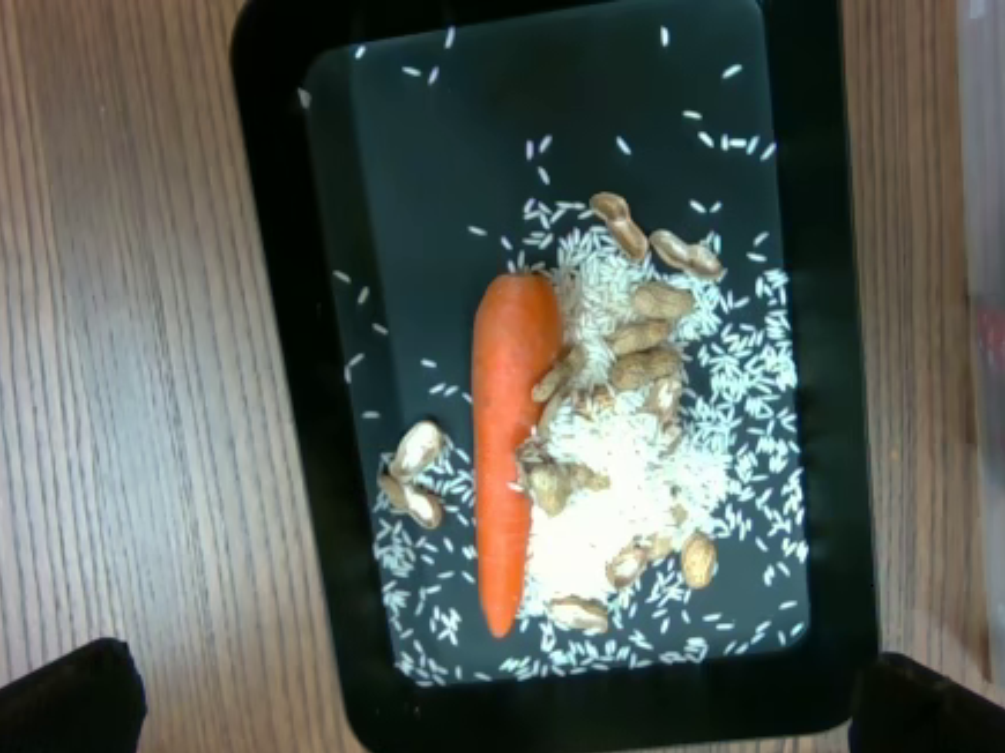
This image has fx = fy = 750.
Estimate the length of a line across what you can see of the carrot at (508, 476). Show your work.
Physical size ≈ 13.5 cm
Edge pixels: (499, 636), (521, 276)
Size in pixels = √((521 − 499)² + (636 − 276)²) = 361 px
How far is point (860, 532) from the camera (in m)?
0.281
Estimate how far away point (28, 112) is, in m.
0.279
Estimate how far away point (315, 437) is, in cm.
28.3
